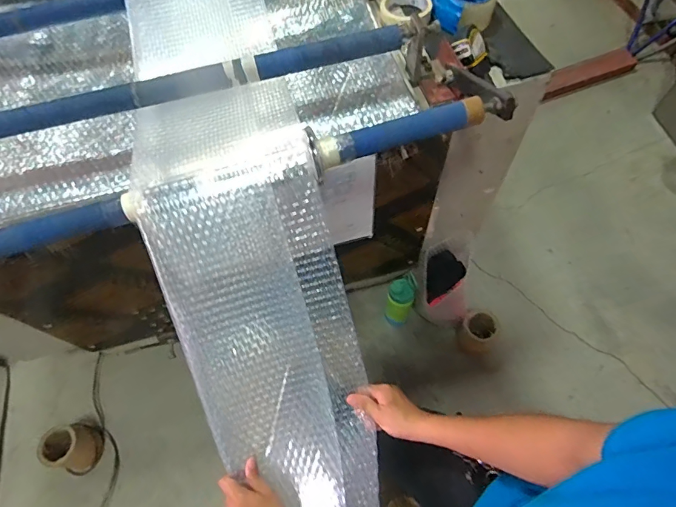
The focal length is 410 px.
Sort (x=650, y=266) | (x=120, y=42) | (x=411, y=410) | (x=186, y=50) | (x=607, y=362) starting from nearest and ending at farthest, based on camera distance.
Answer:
(x=411, y=410) < (x=186, y=50) < (x=120, y=42) < (x=607, y=362) < (x=650, y=266)

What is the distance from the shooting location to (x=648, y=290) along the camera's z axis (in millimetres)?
1287

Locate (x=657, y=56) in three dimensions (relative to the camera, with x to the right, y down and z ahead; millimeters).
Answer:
(1333, -822, 1721)

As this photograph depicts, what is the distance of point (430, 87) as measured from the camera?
690 millimetres

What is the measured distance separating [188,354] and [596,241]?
53.17 inches

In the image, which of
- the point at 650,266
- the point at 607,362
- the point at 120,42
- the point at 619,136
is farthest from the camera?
the point at 619,136

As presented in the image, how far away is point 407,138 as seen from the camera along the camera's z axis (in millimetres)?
536

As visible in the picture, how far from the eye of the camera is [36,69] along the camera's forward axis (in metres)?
0.775

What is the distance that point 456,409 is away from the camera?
46.62 inches

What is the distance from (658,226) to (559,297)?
453 millimetres

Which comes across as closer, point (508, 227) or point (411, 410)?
point (411, 410)

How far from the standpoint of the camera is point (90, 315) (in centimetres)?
103.6

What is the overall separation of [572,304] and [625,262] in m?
0.249

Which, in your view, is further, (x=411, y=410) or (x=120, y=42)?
(x=120, y=42)

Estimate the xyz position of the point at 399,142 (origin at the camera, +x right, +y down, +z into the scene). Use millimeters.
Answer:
(79, -144, 536)

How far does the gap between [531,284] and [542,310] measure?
0.287 feet

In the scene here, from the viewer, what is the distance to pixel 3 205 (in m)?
0.626

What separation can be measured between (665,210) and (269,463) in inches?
59.79

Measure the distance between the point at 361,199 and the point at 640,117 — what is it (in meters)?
1.417

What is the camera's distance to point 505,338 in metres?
1.259

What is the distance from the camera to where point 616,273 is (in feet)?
4.292

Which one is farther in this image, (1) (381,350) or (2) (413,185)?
(1) (381,350)

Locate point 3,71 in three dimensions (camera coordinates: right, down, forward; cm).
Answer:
(-63.7, -34.7, 77.5)
